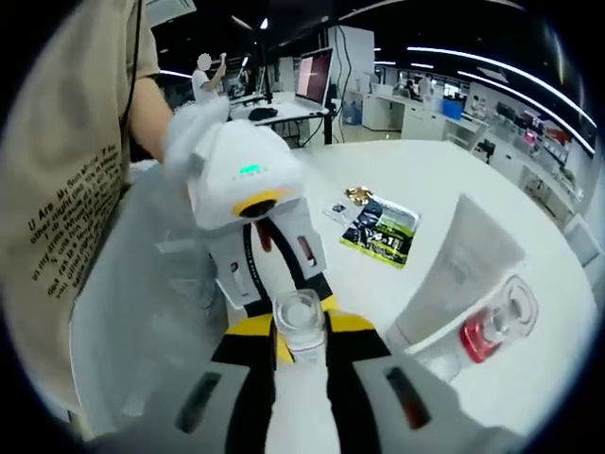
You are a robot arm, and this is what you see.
| spatial distance the spot at pixel (156,182) to the tube at (301,316) | 323 millimetres. |
| the tube at (301,316) z distance from camera | 104 millimetres. |
| the green sachet at (382,230) distance from lens | 337 millimetres. |
